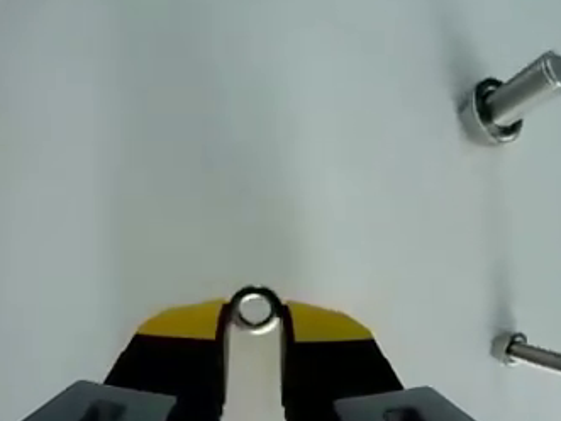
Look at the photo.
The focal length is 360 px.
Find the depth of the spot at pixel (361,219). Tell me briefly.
I'd estimate 15.9 centimeters.

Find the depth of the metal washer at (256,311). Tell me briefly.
I'd estimate 13.0 centimeters.

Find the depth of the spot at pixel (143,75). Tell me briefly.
I'd estimate 15.8 centimeters.

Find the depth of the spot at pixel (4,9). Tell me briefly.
I'd estimate 15.6 centimeters.

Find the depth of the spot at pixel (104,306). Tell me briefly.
I'd estimate 14.6 centimeters.

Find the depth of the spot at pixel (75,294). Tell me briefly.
I'd estimate 14.5 centimeters.

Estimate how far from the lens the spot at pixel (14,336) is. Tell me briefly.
Somewhere near 13.9 centimeters.

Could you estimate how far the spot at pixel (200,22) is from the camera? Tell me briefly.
Roughly 16.4 centimeters.

